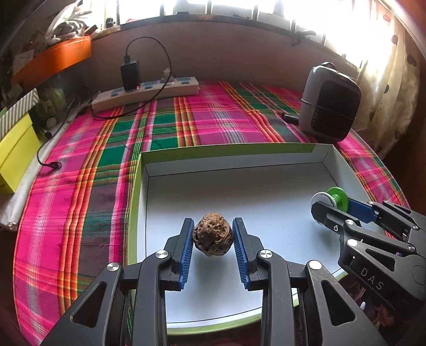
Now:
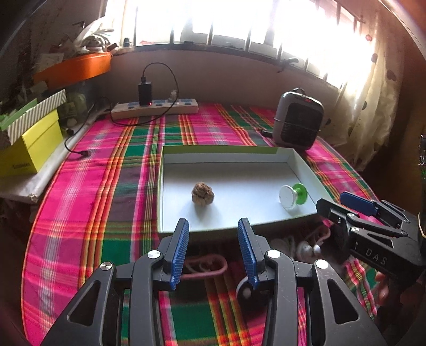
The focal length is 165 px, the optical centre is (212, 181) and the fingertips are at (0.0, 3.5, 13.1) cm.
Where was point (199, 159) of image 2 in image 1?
[200, 166]
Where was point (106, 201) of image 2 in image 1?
[75, 243]
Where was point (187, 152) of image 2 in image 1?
[181, 158]
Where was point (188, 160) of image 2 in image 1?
[183, 169]
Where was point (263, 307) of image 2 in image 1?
out of view
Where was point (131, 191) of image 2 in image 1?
[102, 226]
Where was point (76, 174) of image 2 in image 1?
[45, 196]
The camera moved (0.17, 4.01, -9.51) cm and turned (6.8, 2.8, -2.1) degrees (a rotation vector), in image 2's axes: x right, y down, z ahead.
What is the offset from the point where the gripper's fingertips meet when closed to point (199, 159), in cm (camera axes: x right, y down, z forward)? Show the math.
Match in image 1: (200, 166)
Lens distortion: small
With the camera's turn undone = (200, 166) rotated by (-6.8, -2.8, 2.1) degrees = (192, 185)
Parallax in y = 185 - 159 = 26 px
Pixels from centre = 185 - 181 = 4 px
Depth = (focal length × move down - pixels from centre × move ahead) / parallax = (165 × 4.01 - 4 × (-9.51)) / 26 = (661.65 - (-38.04)) / 26 = 699.69 / 26 = 26.9 cm
Right of the camera = (x - centre x) × depth / focal length = (199 - 212) × 26.9 / 165 = -2.1 cm
Down from the camera = (y - centre y) × depth / focal length = (159 - 181) × 26.9 / 165 = -3.6 cm
From the fingertips = (right, down, depth) - fingertips = (-2.1, -3.6, 26.9) - (0.0, 3.5, 13.1) = (-2.1, -7.1, 13.8) cm
Between the fingers? no
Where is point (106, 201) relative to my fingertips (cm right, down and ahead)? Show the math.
Match in image 1: (75, 243)
Lens distortion: too large to triangulate
Depth by eye ≈ 19.1 cm
Right of the camera ≈ -14.6 cm
Down from the camera ≈ 2.9 cm
From the fingertips = (right, down, depth) - fingertips = (-14.6, 2.9, 19.1) - (0.0, 3.5, 13.1) = (-14.6, -0.6, 6.0) cm
Between the fingers? no
